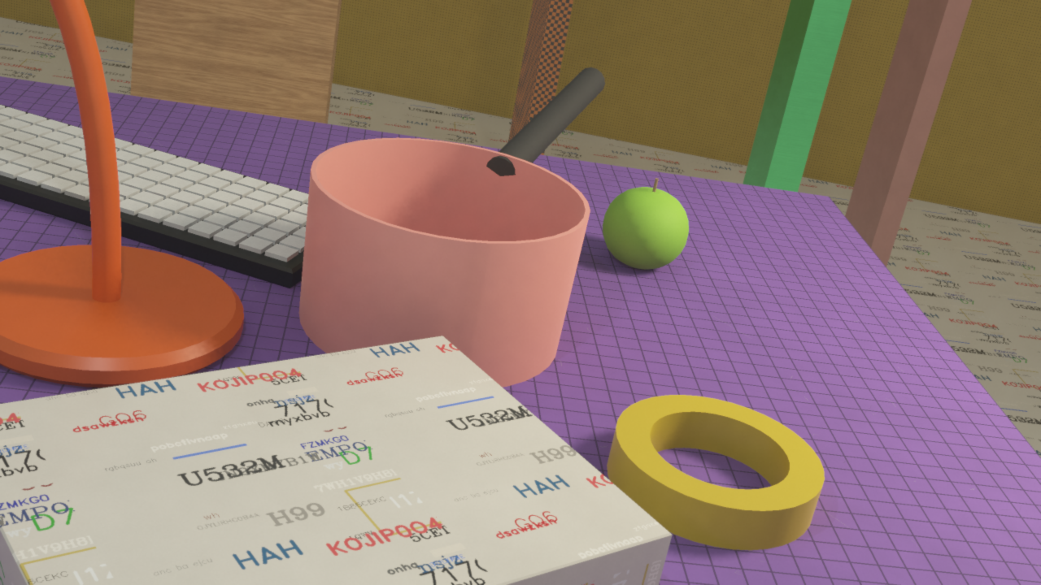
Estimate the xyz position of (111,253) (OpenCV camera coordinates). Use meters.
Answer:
(-0.228, -0.022, 0.703)

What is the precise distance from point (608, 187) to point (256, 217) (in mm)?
356

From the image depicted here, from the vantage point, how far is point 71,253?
30.11 inches

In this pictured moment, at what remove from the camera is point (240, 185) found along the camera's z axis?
3.000 ft

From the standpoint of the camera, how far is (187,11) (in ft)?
7.59

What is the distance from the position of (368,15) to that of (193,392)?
333.9 centimetres

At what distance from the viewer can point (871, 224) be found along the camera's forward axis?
2.45 m

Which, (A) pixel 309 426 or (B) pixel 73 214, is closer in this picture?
(A) pixel 309 426

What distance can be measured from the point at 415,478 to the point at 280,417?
0.243 feet

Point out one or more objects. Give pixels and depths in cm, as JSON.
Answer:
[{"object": "pot", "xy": [444, 275], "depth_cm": 69.5}, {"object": "keyboard", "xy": [158, 199], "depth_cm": 86.6}]

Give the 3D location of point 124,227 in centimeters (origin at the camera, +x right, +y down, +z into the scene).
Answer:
(-26.3, -4.3, 83.5)

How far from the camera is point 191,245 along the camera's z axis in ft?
2.70

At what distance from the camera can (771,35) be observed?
145.40 inches

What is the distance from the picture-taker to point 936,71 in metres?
2.29

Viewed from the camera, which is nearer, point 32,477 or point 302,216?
point 32,477

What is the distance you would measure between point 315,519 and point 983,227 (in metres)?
3.51

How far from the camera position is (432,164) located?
84.0cm

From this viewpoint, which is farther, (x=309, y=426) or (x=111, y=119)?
(x=111, y=119)
